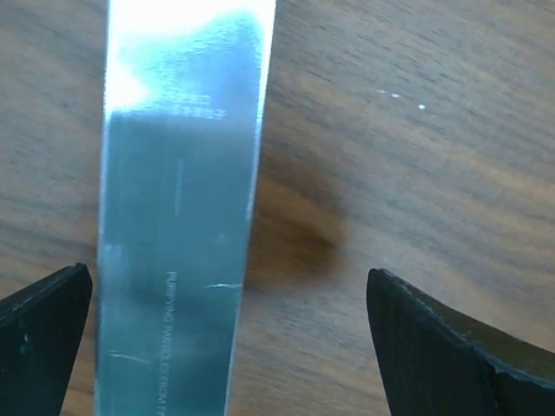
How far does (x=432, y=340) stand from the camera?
0.10 m

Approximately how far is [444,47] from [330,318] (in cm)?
10.1

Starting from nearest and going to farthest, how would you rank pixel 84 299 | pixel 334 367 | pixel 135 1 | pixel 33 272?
pixel 135 1
pixel 84 299
pixel 33 272
pixel 334 367

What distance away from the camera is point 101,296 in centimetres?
12.0

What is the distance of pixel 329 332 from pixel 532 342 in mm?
80

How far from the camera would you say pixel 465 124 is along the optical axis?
0.532 ft

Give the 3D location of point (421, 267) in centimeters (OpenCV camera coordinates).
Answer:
(5.2, 2.1, 17.6)

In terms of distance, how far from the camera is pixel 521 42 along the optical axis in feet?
0.51

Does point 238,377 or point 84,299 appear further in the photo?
point 238,377

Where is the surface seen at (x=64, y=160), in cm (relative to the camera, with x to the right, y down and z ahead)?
(-7.0, -1.6, 15.4)

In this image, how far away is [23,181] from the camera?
0.506 ft

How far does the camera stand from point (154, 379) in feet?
0.42

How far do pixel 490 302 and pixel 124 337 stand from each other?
13.3 cm

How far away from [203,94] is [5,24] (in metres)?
0.08

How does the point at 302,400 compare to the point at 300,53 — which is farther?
the point at 302,400

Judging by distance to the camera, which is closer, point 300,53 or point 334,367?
point 300,53

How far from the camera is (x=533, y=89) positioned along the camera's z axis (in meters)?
0.16

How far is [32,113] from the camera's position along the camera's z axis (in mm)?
149

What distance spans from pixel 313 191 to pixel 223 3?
76 mm

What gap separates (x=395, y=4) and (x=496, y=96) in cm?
4.6

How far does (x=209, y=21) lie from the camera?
105 millimetres

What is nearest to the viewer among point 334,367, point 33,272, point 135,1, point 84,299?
point 135,1

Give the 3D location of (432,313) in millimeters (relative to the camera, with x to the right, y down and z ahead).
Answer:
(34, 23, 107)
